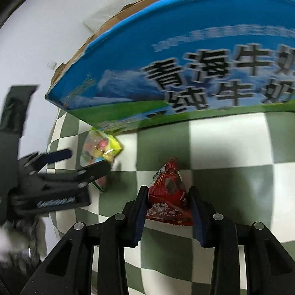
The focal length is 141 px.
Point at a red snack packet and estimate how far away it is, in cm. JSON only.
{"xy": [169, 195], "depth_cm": 10.1}
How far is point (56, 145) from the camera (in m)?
0.257
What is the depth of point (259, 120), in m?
0.113
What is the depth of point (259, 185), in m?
0.103
